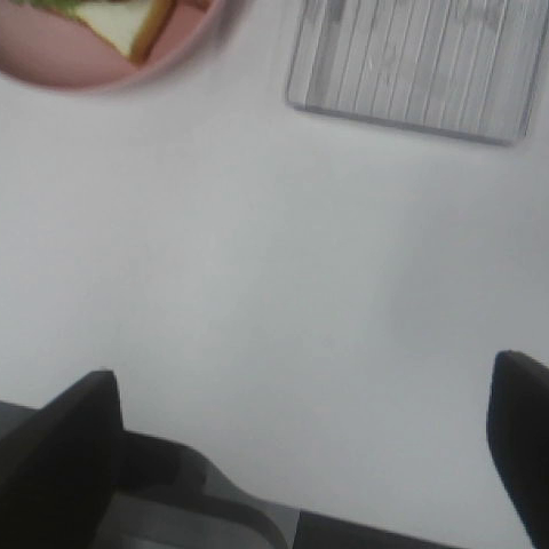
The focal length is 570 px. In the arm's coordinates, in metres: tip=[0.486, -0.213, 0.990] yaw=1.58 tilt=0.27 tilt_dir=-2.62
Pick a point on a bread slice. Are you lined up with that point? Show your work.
Bread slice: at (129, 23)
Going straight down, the gripper lands at: (337, 254)
Error right in the image ≈ -0.129 m
Error up in the image ≈ 0.139 m
Image right, in the arm's axes = (cos(yaw), sin(yaw)) = (cos(1.58), sin(1.58)) = (-0.009, 1.000)
Image up, in the arm's axes = (-sin(yaw), cos(yaw)) = (-1.000, -0.009)
Move = error right × image right + error up × image up = -0.129 × (-0.009, 1.000) + 0.139 × (-1.000, -0.009) = (-0.138, -0.130) m
New position = tip + move = (0.486, -0.213) + (-0.138, -0.130) = (0.348, -0.343) m
Length of the move = √((-0.138)² + (-0.130)²) = 0.190 m
Lined up (within 0.02 m)? 0.190 ≥ 0.02, so no
